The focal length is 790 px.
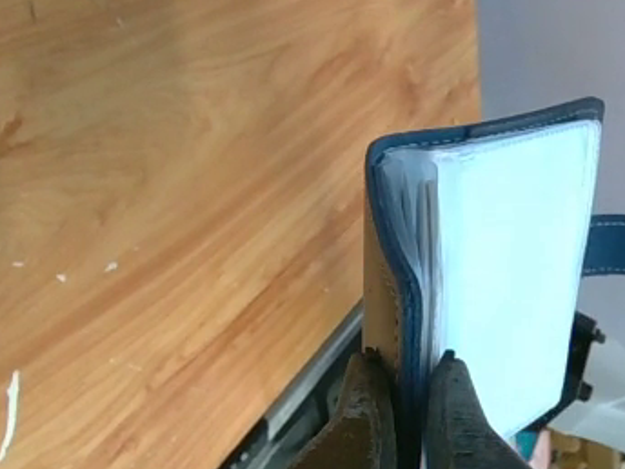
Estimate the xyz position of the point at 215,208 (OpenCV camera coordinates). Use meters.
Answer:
(-0.046, -0.013, 0.399)

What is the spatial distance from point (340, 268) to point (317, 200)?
5.7 cm

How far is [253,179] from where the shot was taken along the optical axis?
0.426 m

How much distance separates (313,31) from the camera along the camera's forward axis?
0.465 metres

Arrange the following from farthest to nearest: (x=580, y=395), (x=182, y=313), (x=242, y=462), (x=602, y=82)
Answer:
(x=602, y=82), (x=580, y=395), (x=242, y=462), (x=182, y=313)

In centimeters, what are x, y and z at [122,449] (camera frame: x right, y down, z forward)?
(-8.3, 9.6, 35.7)

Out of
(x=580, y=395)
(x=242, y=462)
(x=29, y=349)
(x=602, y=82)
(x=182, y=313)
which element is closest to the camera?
(x=29, y=349)

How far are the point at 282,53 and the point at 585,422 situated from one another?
30.4cm

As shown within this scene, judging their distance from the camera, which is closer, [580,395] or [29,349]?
[29,349]

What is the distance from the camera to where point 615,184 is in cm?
76.4

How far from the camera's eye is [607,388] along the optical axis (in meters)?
0.494

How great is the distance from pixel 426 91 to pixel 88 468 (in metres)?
0.400

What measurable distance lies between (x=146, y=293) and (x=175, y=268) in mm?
21

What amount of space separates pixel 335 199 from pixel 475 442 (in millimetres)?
416

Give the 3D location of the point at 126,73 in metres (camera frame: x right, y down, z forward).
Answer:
(-0.074, -0.065, 0.338)

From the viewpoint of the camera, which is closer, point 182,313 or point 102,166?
point 102,166

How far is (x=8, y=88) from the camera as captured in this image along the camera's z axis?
0.291m

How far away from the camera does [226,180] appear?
405 millimetres

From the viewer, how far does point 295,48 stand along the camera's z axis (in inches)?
17.63

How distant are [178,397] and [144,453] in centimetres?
3.1

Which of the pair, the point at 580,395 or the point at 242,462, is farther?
the point at 580,395

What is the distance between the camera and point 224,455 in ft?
1.393

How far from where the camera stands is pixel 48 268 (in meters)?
0.312
